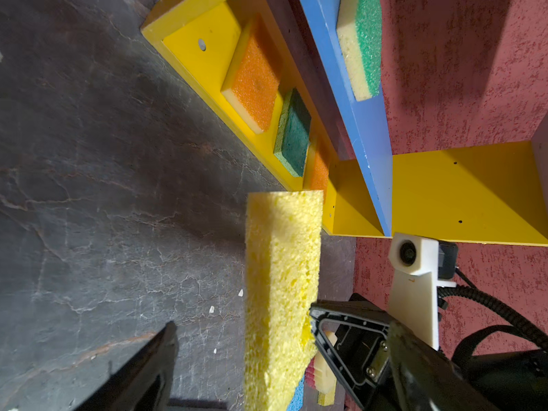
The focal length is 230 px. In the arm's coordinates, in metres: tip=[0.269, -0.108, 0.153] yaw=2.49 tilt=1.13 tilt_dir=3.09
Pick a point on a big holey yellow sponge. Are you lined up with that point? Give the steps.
Big holey yellow sponge: pixel (279, 290)
Going straight down, the gripper lands at: (102, 289)
Gap right in the picture ≈ 0.022 m
Gap up in the picture ≈ 0.011 m
Picture right, in the arm's axes = (cos(yaw), sin(yaw)) = (cos(2.49), sin(2.49)) = (-0.795, 0.606)
Picture up, in the arm's axes = (-sin(yaw), cos(yaw)) = (-0.606, -0.795)
Move = gap right × picture right + gap up × picture up = 0.022 × (-0.795, 0.606) + 0.011 × (-0.606, -0.795) = (-0.024, 0.005) m
Target = tip + move = (0.269, -0.108) + (-0.024, 0.005) = (0.245, -0.103) m
Distance to move = √((-0.024)² + 0.005²) = 0.025 m
Lined up (within 0.02 m)? 0.025 ≥ 0.02, so no
